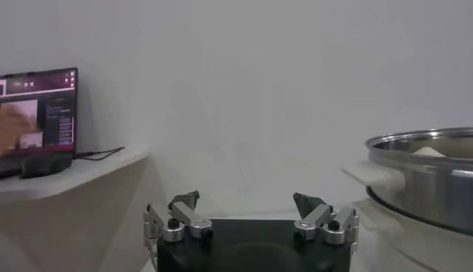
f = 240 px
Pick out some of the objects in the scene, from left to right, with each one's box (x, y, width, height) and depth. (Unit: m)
- black laptop: [0, 68, 78, 110], 0.664 m
- black computer mouse: [20, 153, 53, 26], 0.437 m
- black cable: [75, 146, 50, 15], 0.677 m
- silver steamer pot: [342, 128, 131, 108], 0.260 m

